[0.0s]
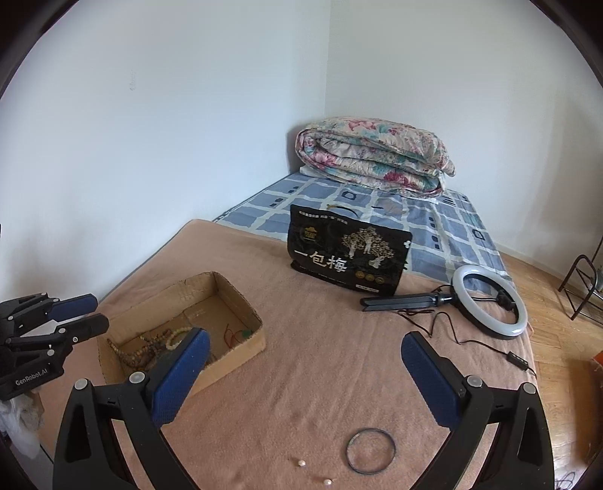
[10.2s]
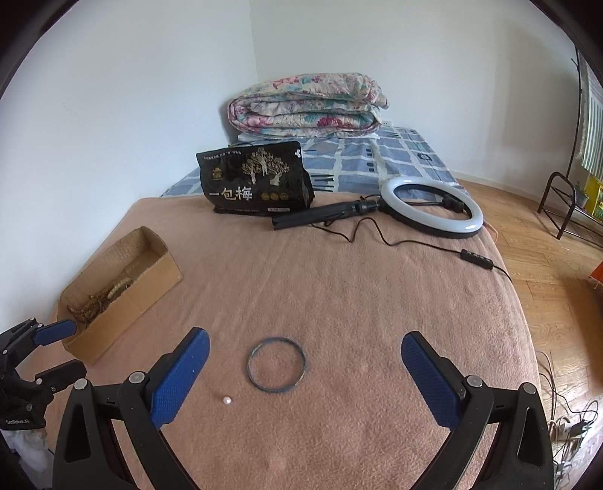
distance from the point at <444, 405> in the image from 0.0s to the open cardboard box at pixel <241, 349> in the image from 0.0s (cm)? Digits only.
28.0

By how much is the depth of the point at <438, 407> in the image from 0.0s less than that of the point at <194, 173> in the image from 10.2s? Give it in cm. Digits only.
75.5

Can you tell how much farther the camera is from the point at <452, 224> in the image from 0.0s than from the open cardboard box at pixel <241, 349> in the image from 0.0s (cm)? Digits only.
52.0

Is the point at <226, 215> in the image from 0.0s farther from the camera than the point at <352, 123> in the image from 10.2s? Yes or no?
No

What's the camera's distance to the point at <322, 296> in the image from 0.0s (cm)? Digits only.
45.6

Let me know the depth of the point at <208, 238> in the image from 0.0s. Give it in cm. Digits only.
58.7

